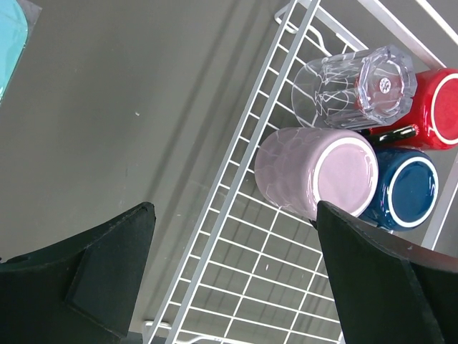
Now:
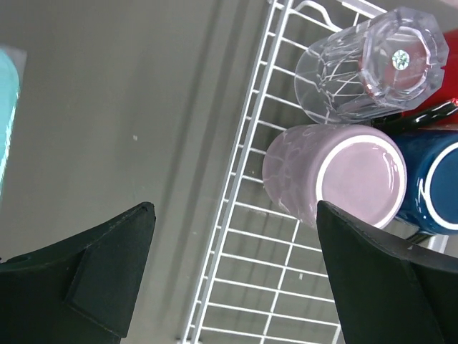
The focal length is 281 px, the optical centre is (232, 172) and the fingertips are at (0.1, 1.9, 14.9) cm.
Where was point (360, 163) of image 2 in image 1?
[347, 161]
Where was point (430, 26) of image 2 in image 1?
[408, 64]
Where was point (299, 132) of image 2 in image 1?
[293, 132]
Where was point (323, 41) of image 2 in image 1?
[318, 61]
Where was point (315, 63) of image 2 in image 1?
[313, 78]
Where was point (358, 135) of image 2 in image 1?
[348, 137]
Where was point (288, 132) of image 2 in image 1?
[281, 131]
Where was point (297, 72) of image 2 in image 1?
[295, 82]
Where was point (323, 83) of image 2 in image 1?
[319, 94]
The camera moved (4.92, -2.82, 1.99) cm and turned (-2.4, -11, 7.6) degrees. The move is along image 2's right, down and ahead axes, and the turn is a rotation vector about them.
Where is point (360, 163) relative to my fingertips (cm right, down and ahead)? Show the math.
Match in image 1: (347, 161)
Lens distortion: small
Without the rotation = (347, 161) rotated by (2.4, 11, -7.6) degrees = (413, 127)
Shift in x = 413 - 360 = 53 px
Pixels from centre = 413 - 232 = 181 px
Depth = (focal length * move right - pixels from centre * move ahead) / shift = (281 * 4.92 - 181 * 1.99) / 53 = (1382.52 - 360.19) / 53 = 1022.33 / 53 = 19.3 cm
Right of the camera = (x - centre x) * depth / focal length = (360 - 232) * 19.3 / 281 = 8.8 cm
Down from the camera = (y - centre y) * depth / focal length = (163 - 172) * 19.3 / 281 = -0.6 cm
From the fingertips = (right, down, depth) - fingertips = (8.8, -0.6, 19.3) - (0.1, 1.9, 14.9) = (8.7, -2.5, 4.4) cm
Between the fingers? no
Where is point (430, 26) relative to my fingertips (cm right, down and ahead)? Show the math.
Match in image 1: (408, 64)
Lens distortion: small
Without the rotation = (408, 64) rotated by (2.4, 11, -7.6) degrees = (479, 2)
Shift in x = 479 - 430 = 49 px
Pixels from centre = 479 - 232 = 247 px
Depth = (focal length * move right - pixels from centre * move ahead) / shift = (281 * 4.92 - 247 * 1.99) / 49 = (1382.52 - 491.53) / 49 = 890.99 / 49 = 18.2 cm
Right of the camera ~ 13.0 cm
Down from the camera ~ -9.7 cm
From the fingertips = (right, down, depth) - fingertips = (13.0, -9.7, 18.2) - (0.1, 1.9, 14.9) = (12.9, -11.6, 3.3) cm
Between the fingers? no
